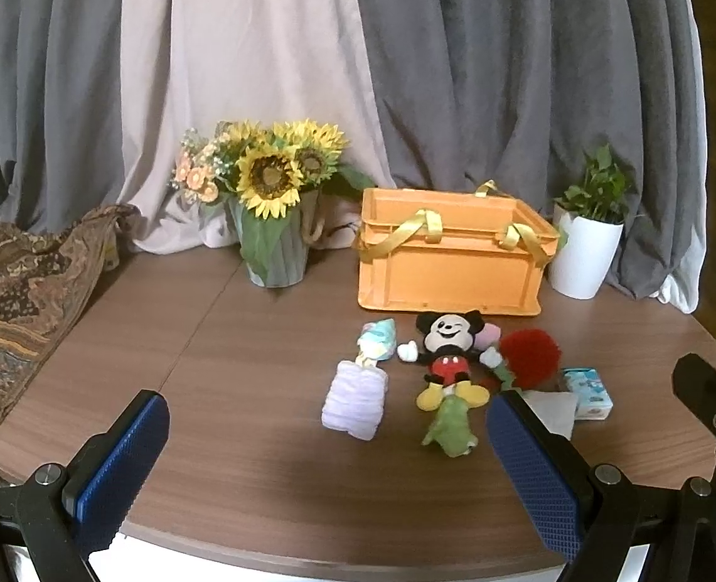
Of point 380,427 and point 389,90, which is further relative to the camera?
point 389,90

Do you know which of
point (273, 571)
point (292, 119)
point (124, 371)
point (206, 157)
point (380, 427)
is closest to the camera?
point (273, 571)

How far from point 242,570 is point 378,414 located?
192mm

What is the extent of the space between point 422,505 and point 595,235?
0.506m

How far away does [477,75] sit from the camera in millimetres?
582

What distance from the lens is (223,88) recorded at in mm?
572

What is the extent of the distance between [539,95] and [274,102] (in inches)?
18.43

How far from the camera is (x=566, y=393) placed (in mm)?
386

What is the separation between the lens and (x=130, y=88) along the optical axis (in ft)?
1.848

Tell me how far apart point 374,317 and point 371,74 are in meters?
0.459

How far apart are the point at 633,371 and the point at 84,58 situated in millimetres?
1095

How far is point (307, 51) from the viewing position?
0.565 metres

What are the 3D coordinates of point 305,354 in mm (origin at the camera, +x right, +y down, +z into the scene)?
(-65, 80, 483)

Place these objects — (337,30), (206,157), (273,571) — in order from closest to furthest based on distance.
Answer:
(273,571), (206,157), (337,30)

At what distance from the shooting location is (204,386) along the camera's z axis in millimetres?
418

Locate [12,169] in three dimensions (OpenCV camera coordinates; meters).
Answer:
(-0.856, -0.304, 0.641)

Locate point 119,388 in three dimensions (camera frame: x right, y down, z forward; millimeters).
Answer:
(-288, 121, 396)

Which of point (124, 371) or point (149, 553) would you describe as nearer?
point (149, 553)

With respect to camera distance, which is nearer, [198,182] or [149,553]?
[149,553]

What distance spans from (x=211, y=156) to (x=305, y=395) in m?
0.329

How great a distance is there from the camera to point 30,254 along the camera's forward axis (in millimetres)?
606

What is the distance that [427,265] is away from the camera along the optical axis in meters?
0.532

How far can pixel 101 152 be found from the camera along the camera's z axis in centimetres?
65.9
